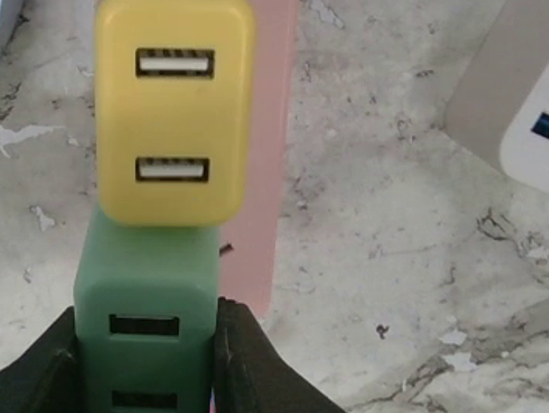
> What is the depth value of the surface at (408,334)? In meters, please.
Depth: 0.228 meters.
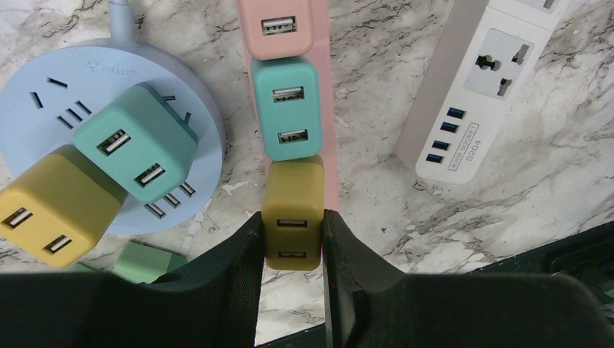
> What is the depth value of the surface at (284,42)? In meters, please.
Depth: 0.115 meters.
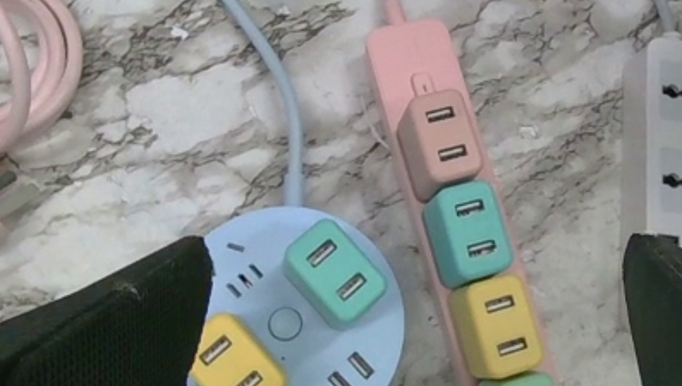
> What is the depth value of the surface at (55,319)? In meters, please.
Depth: 0.104 meters.
